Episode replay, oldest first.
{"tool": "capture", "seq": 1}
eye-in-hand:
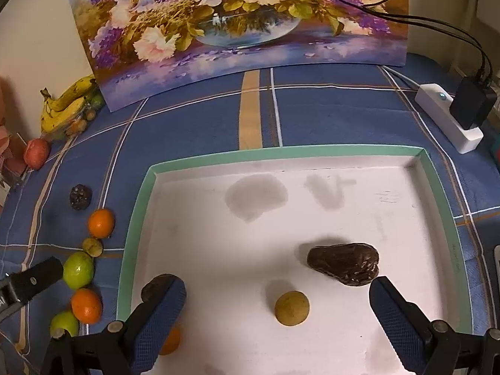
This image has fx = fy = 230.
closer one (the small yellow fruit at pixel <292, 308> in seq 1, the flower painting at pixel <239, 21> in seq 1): the small yellow fruit
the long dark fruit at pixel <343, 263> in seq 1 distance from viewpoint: 6 inches
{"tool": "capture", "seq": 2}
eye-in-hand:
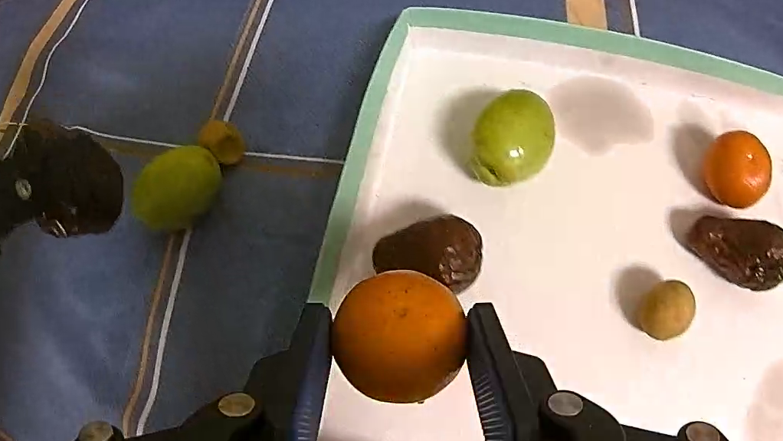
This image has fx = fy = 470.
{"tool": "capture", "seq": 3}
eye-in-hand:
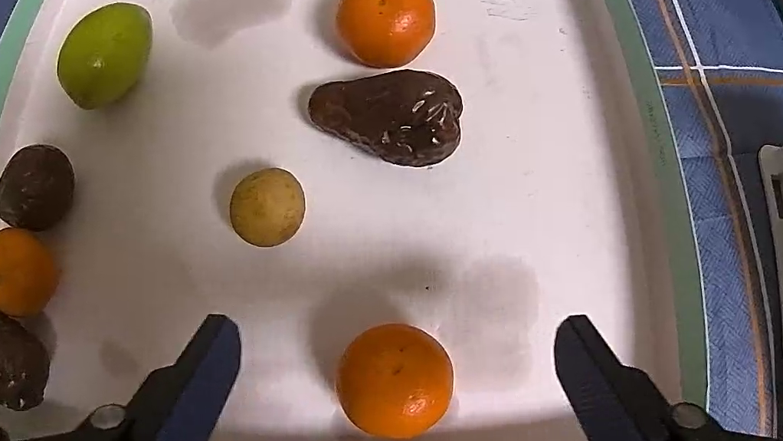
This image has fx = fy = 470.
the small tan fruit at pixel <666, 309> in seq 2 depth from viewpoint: 7 inches
